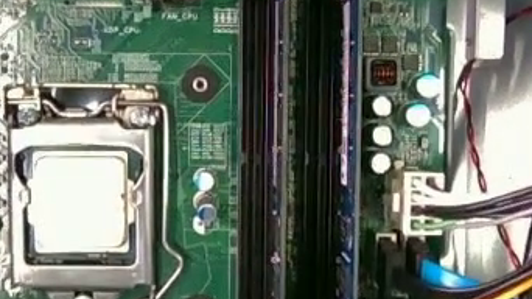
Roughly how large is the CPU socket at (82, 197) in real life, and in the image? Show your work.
Real size ≈ 6.6 cm
Endpoints: (82, 86), (82, 291)
Size in the image = 291 - 86 = 205 px
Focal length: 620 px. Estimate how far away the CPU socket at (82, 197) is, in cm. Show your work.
Depth = focal length × real size / size in the image = 620 × 6.6 / 205 = 20.0 cm
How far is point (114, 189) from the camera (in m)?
0.196
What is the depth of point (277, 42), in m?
0.198
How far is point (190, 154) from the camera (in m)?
0.201
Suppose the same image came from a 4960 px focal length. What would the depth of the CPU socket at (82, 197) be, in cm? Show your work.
Depth = focal length × real size / size in the image = 4960 × 6.6 / 205 = 159.7 cm
